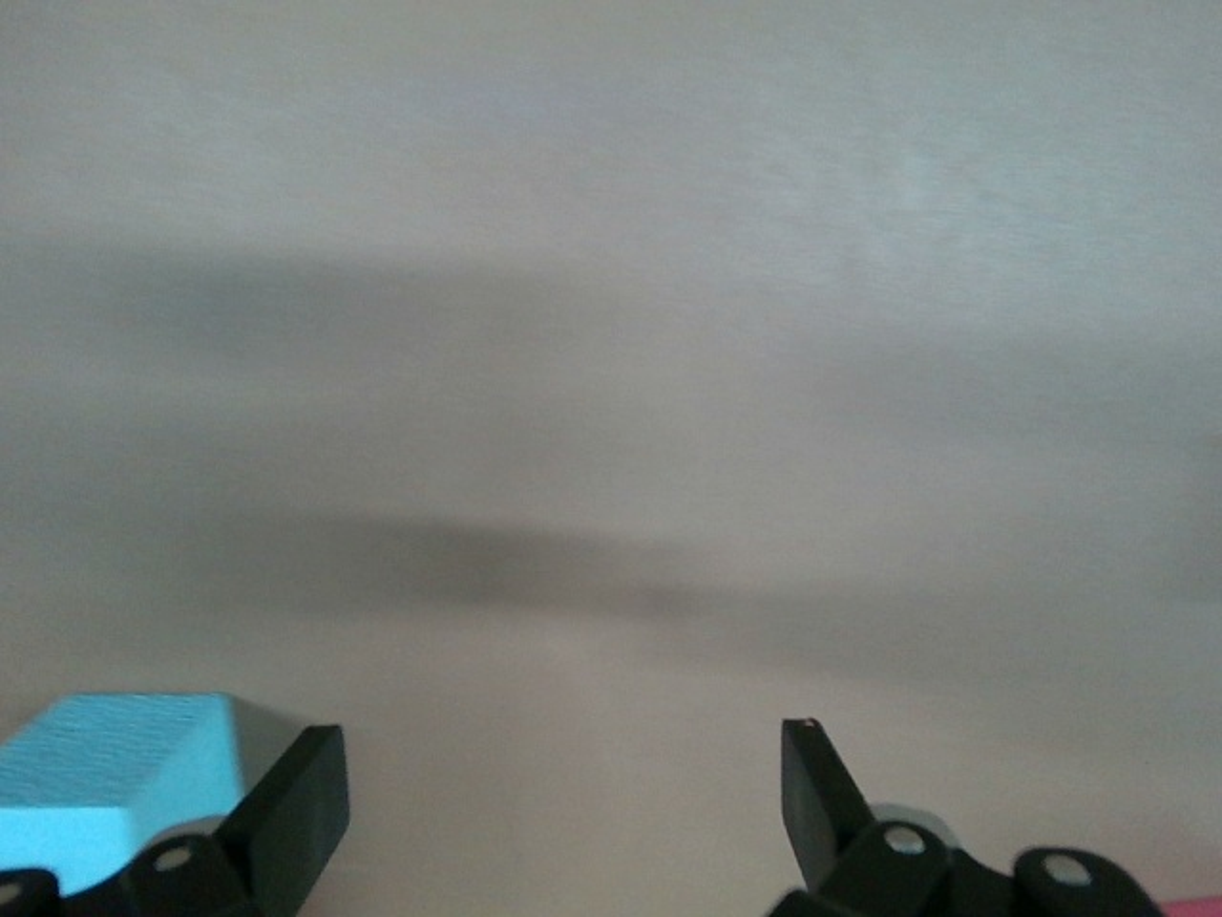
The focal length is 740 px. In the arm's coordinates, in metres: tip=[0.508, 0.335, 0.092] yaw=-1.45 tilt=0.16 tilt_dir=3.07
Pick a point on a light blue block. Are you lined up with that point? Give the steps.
Light blue block: pixel (117, 772)
Where the gripper would land: (589, 561)
Error right in the image ≈ -0.144 m
Error up in the image ≈ -0.049 m
Image right, in the arm's axes = (cos(yaw), sin(yaw)) = (cos(-1.45), sin(-1.45)) = (0.121, -0.993)
Image up, in the arm's axes = (-sin(yaw), cos(yaw)) = (0.993, 0.121)
Move = error right × image right + error up × image up = -0.144 × (0.121, -0.993) + (-0.049) × (0.993, 0.121) = (-0.066, 0.137) m
New position = tip + move = (0.508, 0.335) + (-0.066, 0.137) = (0.442, 0.472) m
Length of the move = √((-0.066)² + 0.137²) = 0.152 m
Lined up (within 0.02 m)? 0.152 ≥ 0.02, so no
